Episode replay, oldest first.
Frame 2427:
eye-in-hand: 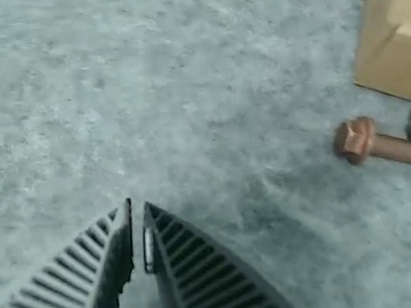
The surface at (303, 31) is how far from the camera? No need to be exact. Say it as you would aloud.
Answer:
twenty-one centimetres
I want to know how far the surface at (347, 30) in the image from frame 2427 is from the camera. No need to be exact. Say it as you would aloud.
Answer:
twenty-two centimetres
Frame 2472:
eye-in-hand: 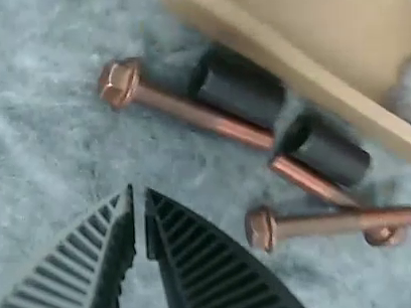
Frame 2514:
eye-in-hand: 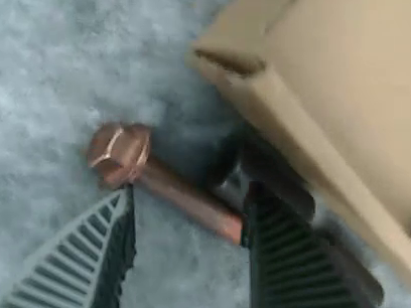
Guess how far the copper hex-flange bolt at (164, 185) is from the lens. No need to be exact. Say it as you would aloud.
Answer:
thirteen centimetres
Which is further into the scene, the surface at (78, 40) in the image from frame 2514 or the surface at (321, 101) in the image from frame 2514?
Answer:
the surface at (321, 101) in the image from frame 2514
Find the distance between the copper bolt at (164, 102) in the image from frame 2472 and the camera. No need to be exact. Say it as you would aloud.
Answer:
seventeen centimetres
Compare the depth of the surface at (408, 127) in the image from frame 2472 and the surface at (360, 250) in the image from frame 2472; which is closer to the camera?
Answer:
the surface at (408, 127) in the image from frame 2472
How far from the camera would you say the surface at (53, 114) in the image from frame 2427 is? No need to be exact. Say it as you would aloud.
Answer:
nineteen centimetres
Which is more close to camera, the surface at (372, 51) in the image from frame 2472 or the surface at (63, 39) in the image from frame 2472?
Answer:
the surface at (63, 39) in the image from frame 2472
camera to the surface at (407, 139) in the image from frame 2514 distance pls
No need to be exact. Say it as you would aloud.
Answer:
sixteen centimetres
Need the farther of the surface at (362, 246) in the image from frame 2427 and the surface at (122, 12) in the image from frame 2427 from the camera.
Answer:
the surface at (122, 12) in the image from frame 2427
